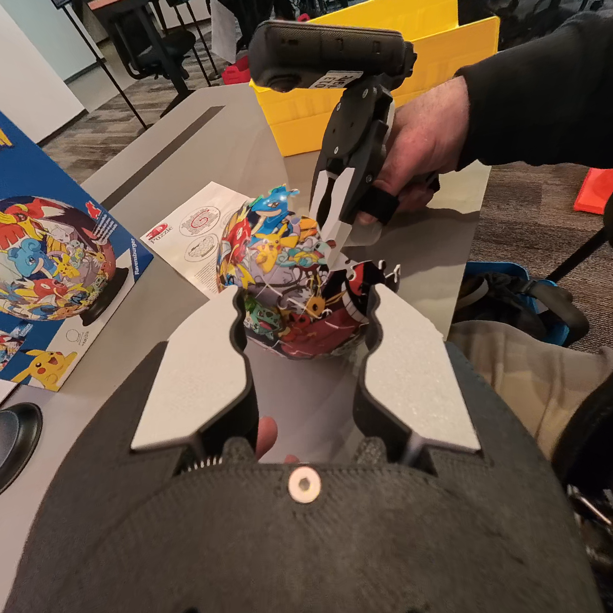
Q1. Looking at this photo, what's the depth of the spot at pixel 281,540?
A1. Approx. 42 mm.

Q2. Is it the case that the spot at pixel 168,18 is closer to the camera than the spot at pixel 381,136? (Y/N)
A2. N.

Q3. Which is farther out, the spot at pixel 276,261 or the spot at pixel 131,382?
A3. The spot at pixel 276,261.

